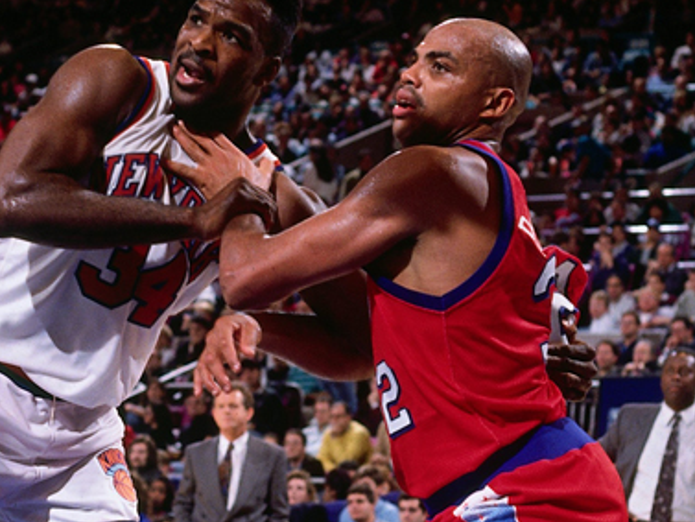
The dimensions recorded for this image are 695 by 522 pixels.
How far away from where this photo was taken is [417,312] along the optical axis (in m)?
3.10

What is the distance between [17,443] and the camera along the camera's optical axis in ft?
12.0

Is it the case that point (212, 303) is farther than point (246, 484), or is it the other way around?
point (212, 303)

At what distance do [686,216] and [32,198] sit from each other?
1135 cm

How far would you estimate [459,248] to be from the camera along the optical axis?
10.0 feet

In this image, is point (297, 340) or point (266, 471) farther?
point (266, 471)

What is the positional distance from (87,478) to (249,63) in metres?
1.19

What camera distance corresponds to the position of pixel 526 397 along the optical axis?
311 centimetres

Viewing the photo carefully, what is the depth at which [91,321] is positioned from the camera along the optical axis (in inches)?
145

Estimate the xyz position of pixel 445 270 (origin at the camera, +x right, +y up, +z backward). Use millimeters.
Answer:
(209, -19, -3061)

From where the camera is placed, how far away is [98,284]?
367 cm

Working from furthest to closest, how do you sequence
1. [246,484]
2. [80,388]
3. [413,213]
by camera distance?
[246,484] > [80,388] > [413,213]

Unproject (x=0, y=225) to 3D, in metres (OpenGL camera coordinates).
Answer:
(-0.84, 0.08, -3.42)

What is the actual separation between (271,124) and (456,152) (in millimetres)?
16288

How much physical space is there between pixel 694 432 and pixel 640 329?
3.74m

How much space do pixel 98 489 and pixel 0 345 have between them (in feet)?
1.60

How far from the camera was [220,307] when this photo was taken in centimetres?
1357

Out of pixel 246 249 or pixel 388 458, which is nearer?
pixel 246 249

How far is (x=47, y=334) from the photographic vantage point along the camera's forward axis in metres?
3.64

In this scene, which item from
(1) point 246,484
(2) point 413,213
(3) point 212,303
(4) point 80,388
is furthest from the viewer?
(3) point 212,303

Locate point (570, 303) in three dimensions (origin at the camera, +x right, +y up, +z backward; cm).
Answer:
(54, -10, -348)

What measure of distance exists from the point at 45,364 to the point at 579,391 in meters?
1.34

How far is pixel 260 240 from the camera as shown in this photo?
10.6 ft
